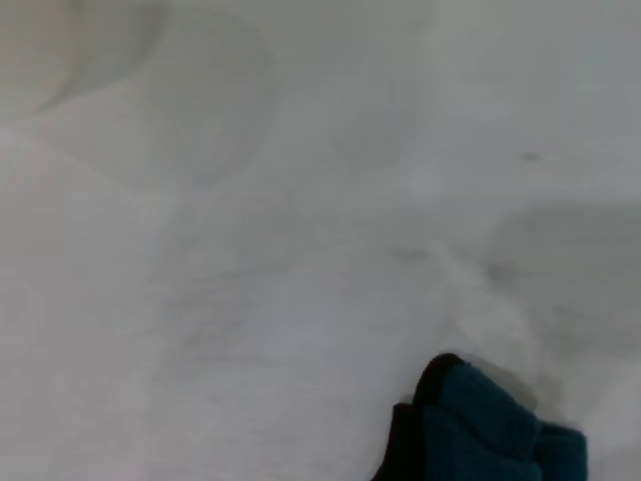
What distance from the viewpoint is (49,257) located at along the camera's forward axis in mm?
235

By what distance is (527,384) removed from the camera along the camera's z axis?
216 mm

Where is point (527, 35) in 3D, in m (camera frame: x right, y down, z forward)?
(0.073, -0.075, 0.223)

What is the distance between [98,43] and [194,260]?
91 millimetres

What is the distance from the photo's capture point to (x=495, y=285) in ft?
0.722

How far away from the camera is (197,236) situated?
0.231 meters

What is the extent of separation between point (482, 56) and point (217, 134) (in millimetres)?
102

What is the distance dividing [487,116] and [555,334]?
8.2 cm

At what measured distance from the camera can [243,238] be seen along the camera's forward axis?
230 mm

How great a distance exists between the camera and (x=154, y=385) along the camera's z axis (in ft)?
0.759

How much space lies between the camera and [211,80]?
0.761 feet

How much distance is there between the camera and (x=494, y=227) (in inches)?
8.67

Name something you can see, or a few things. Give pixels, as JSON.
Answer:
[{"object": "rag", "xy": [480, 430]}]

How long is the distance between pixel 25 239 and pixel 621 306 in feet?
0.731

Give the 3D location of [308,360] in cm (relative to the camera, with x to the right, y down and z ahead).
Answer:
(-0.7, 4.4, 22.5)
